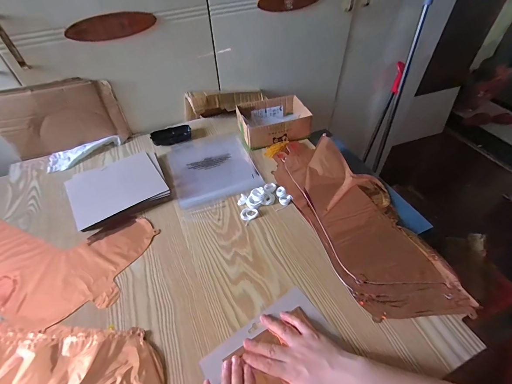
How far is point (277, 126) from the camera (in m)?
0.700
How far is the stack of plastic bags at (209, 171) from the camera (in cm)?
67.3
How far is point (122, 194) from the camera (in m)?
0.598
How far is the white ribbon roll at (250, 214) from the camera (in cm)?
55.8
